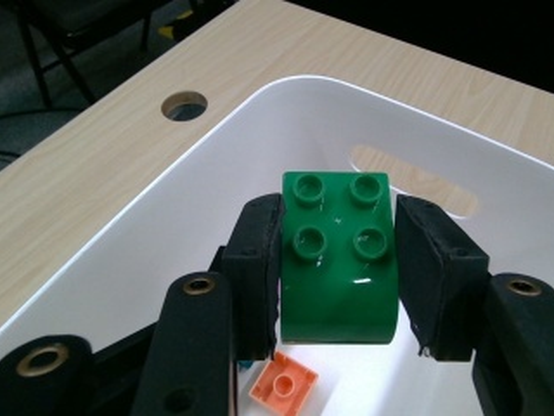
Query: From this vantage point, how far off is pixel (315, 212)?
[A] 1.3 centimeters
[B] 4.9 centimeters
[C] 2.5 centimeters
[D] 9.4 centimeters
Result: D
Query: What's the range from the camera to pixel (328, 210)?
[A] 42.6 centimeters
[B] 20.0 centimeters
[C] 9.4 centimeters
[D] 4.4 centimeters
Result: C
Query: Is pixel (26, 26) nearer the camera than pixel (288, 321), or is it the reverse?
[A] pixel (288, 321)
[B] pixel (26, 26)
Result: A
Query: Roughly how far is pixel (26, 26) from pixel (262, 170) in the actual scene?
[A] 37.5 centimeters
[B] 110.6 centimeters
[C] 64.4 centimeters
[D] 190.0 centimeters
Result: B
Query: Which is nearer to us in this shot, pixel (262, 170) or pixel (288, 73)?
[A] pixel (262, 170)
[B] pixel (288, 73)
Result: A
